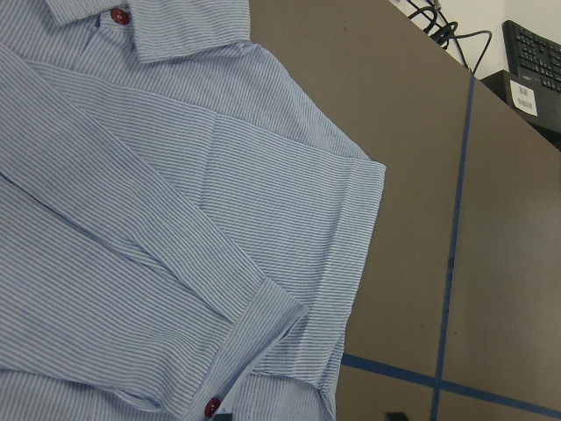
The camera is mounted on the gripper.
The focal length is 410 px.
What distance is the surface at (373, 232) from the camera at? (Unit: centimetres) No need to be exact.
41 centimetres
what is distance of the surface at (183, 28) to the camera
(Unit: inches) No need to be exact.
13 inches
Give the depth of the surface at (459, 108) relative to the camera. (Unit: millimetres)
525 millimetres
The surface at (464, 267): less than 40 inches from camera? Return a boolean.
true
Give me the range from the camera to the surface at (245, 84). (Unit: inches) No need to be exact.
14 inches
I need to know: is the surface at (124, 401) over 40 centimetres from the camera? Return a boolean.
false
